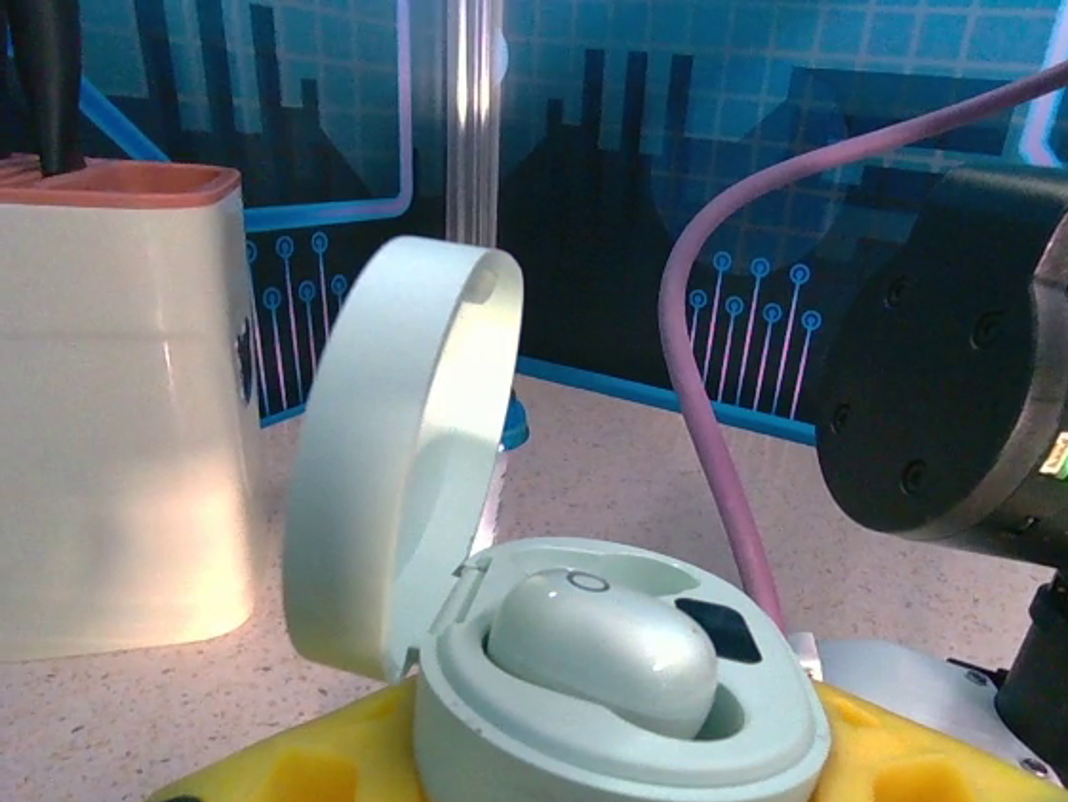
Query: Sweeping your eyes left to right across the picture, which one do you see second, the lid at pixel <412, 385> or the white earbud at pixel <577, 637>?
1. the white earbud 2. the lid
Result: 1
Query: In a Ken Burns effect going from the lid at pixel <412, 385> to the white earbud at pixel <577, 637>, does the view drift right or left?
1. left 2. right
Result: 2
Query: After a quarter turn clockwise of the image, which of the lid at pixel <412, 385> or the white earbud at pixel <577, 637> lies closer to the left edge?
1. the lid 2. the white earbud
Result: 2
